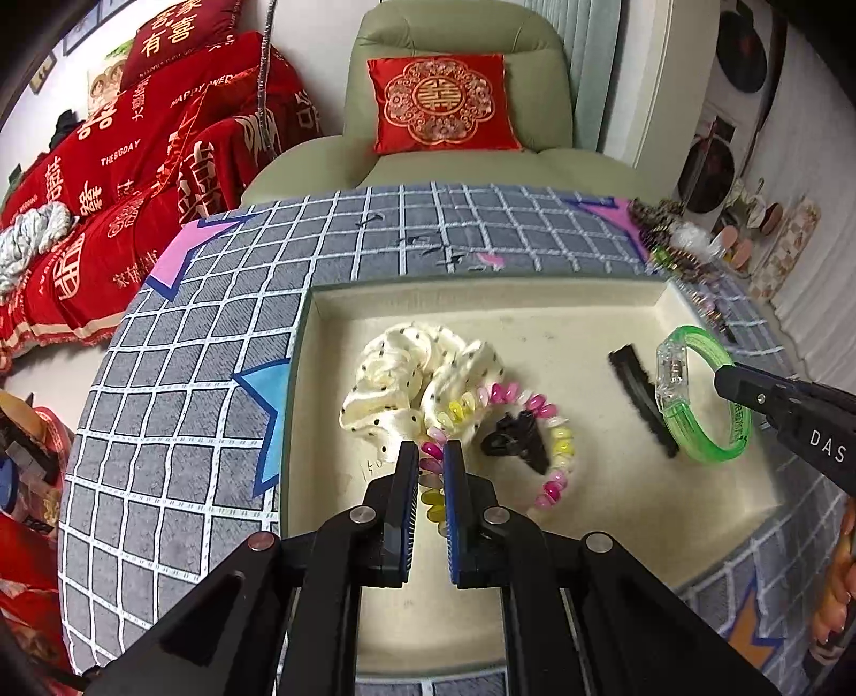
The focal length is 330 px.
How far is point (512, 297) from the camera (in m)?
0.225
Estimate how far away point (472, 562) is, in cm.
6.5
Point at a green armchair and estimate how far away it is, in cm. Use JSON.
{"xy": [346, 167], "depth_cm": 60.8}
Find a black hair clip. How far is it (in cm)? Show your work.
Location: (515, 436)
Edge pixels: (514, 455), (530, 411)
Apparent span = √((530 − 514)² + (455 − 411)²) = 47 px
Real span ≈ 2.4 cm
Distance from the camera = focal length × real span ÷ apparent span = 330 × 2.4 ÷ 47 = 16.9 cm
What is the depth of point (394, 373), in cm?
15.0
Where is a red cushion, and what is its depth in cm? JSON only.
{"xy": [435, 102], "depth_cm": 69.1}
